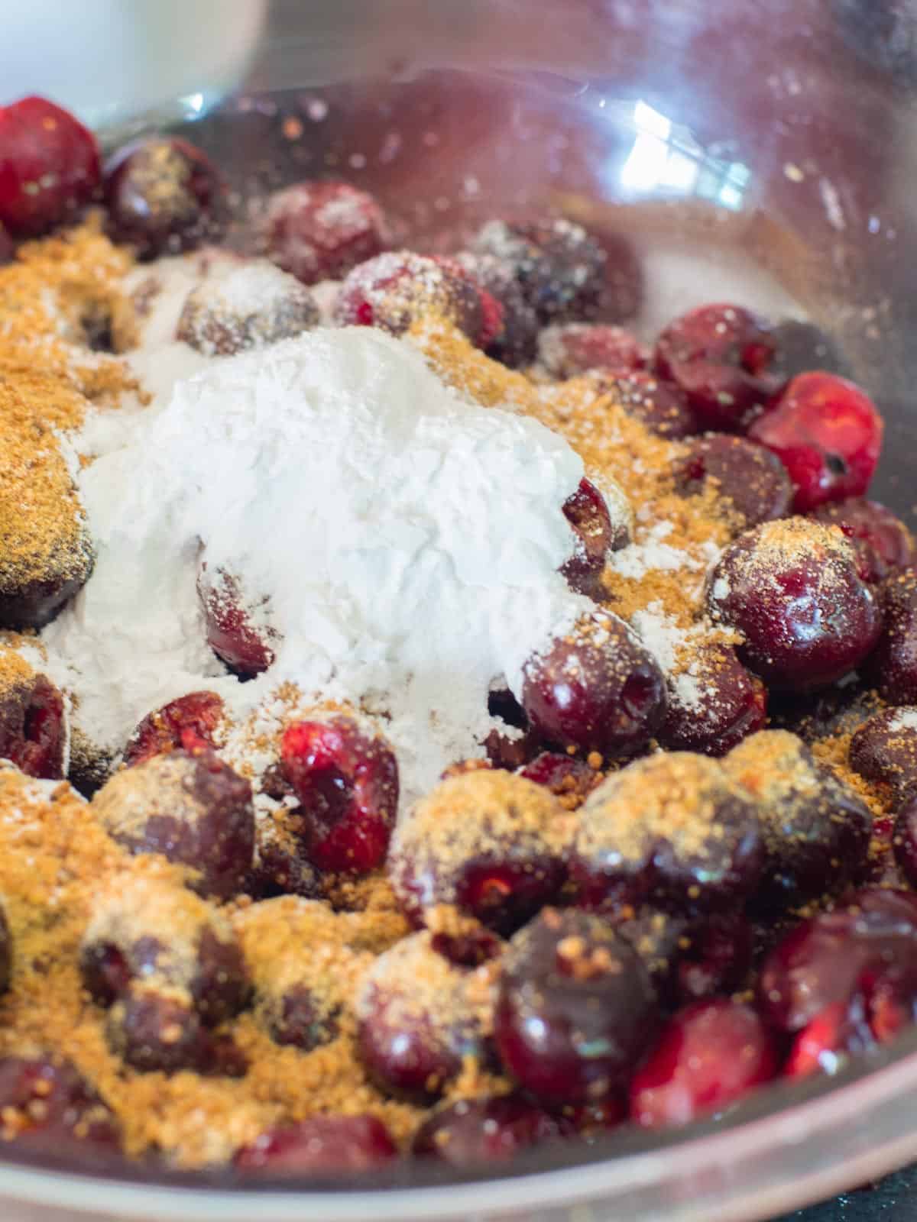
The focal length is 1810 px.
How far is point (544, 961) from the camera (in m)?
0.192
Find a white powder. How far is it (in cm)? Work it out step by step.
Pixel: (323, 541)
Edges: (99, 545), (572, 538)
Size in pixels = sqrt((572 - 99)^2 + (545 - 538)^2) = 473 px
Real size ≈ 6.6 cm
Distance = focal length * real size / size in pixels = 1810 * 6.6 / 473 = 25.3 cm
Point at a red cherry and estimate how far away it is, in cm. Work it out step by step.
Pixel: (341, 792)
Edges: (322, 721), (362, 873)
Size in pixels = sqrt((362 - 322)^2 + (873 - 721)^2) = 157 px
Real size ≈ 2.0 cm
Distance = focal length * real size / size in pixels = 1810 * 2.0 / 157 = 23.1 cm
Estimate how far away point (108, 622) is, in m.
0.259
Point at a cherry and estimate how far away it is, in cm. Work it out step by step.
Pixel: (572, 1008)
Edges: (572, 910), (572, 1104)
Size in pixels = 1104 - 910 = 194 px
Real size ≈ 2.0 cm
Distance = focal length * real size / size in pixels = 1810 * 2.0 / 194 = 18.7 cm
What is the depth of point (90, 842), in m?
0.216
